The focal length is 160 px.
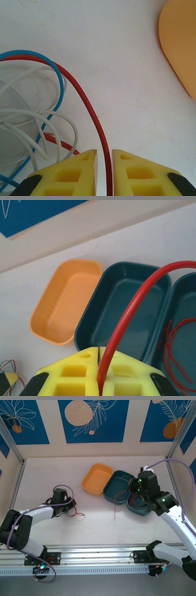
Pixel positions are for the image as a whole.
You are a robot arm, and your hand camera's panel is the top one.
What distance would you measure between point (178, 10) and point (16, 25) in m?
0.133

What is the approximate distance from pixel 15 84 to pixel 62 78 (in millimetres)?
31

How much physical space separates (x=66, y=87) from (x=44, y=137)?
0.038 meters

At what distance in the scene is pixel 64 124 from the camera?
4.58 inches

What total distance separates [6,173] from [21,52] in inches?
2.85

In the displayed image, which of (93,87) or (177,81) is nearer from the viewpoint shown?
(93,87)

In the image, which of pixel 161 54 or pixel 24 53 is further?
pixel 161 54

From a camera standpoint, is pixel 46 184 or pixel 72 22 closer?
pixel 46 184

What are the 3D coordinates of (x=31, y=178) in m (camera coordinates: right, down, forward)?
(-0.026, 0.031, 0.062)

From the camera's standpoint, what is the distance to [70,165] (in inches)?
2.84

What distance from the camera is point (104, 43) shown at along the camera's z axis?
13.4cm

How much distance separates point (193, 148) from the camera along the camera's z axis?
0.210m

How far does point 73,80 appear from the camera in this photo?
11.3 cm

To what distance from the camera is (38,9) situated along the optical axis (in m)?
0.106

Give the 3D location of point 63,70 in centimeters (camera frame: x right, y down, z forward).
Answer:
(-2.3, -1.9, 11.0)

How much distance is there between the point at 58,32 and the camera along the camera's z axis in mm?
113

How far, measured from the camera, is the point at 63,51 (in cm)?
11.5
